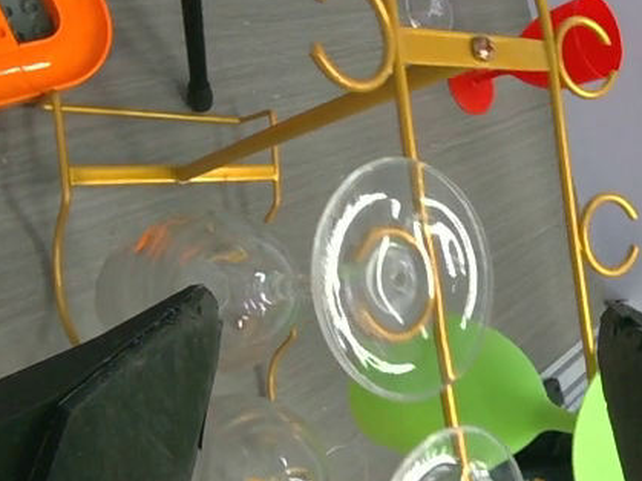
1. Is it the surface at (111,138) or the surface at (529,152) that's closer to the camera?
the surface at (111,138)
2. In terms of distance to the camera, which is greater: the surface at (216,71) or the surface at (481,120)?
the surface at (481,120)
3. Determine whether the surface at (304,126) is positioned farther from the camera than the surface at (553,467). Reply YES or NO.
NO
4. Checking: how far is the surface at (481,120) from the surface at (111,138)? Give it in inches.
16.3 in
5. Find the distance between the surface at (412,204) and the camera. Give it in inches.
7.7 in
